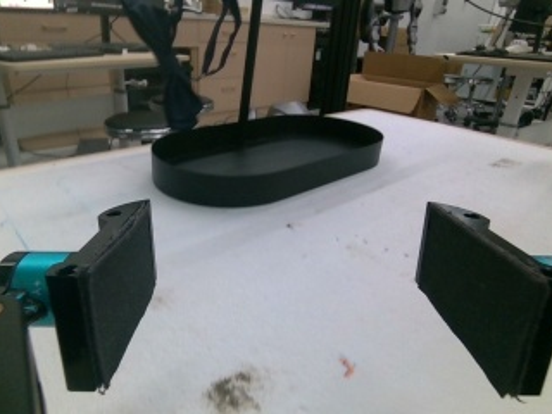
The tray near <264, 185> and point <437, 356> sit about 0.184 meters from each other.
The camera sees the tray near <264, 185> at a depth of 0.322 meters.
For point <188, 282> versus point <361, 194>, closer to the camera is point <188, 282>.
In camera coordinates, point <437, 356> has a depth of 0.191 meters.
